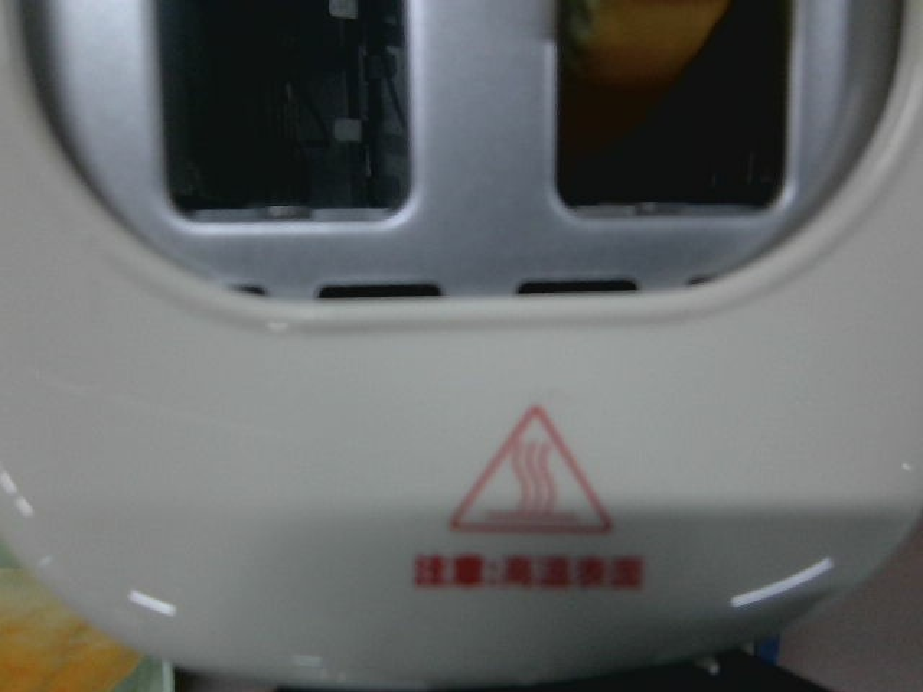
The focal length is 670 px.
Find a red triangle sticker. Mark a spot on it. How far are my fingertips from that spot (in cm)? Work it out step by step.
Where the fingertips would meet: at (515, 592), depth ≈ 16.0 cm
Red triangle sticker: at (534, 489), depth ≈ 7.4 cm
Forward = object depth - fingertip depth = 7.4 - 16.0 = -8.6 cm
Right of the fingertips ≈ -0.4 cm
Down from the fingertips ≈ -4.4 cm
Distance = √(forward² + right² + down²) = √((-8.6)² + (-0.4)² + (-4.4)²) = 9.7 cm
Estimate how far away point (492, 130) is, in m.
0.07
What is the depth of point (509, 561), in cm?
7.5
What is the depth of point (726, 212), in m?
0.08
